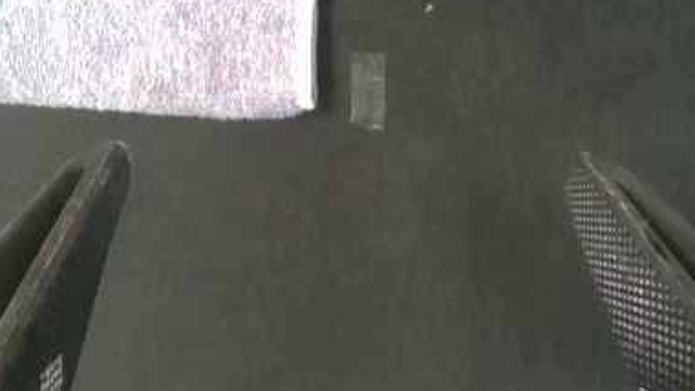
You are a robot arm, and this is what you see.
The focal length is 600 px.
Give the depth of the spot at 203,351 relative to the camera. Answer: 285 mm
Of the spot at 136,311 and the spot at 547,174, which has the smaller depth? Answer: The spot at 547,174
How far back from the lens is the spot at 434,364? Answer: 268 mm
